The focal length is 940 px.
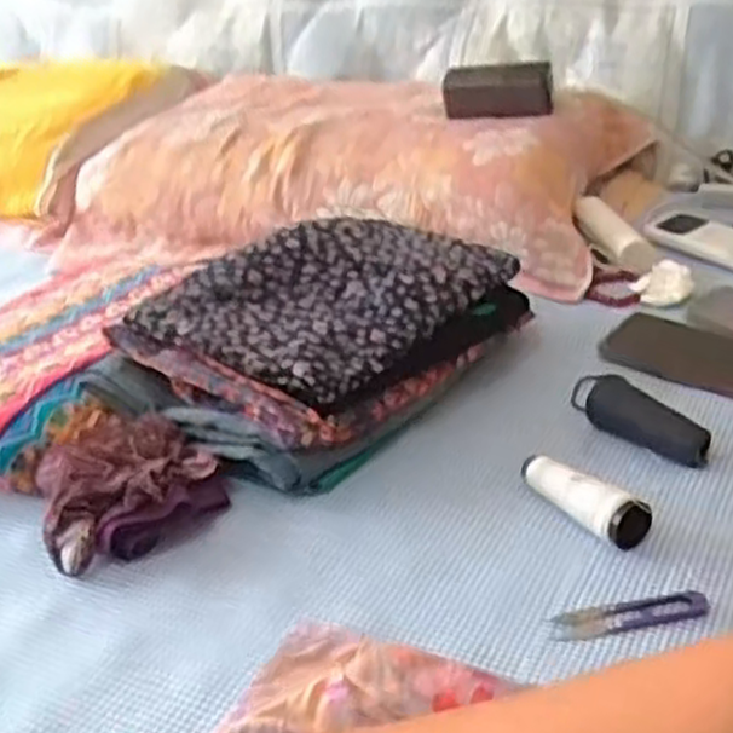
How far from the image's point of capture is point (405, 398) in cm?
77.1

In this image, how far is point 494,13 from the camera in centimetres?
132.3

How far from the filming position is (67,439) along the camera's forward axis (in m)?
0.771

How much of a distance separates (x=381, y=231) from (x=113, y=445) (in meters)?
0.315

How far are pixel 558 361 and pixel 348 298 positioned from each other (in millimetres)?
199

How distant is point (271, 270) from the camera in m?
0.845

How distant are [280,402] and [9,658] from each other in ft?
0.816

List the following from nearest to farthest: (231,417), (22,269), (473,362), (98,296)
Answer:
(231,417) → (473,362) → (98,296) → (22,269)

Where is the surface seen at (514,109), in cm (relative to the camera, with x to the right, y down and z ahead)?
(18.1, -30.4, 112.9)

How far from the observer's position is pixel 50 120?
1318 millimetres

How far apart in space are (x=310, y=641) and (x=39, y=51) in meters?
1.408

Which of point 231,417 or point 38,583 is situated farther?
point 231,417

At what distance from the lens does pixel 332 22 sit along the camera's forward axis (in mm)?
1461

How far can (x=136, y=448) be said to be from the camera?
763 mm

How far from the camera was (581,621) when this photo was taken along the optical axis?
57.7cm

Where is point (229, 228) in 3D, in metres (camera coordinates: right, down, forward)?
(-0.155, -0.161, 1.169)

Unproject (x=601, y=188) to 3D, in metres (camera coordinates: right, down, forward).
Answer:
(0.306, -0.228, 1.195)

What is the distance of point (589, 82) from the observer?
1.247 metres

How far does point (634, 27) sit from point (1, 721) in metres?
1.150

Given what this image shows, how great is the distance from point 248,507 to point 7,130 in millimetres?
820

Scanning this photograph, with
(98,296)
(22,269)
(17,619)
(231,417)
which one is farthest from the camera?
(22,269)

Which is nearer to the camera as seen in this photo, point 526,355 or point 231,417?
point 231,417

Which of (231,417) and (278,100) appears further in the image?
(278,100)
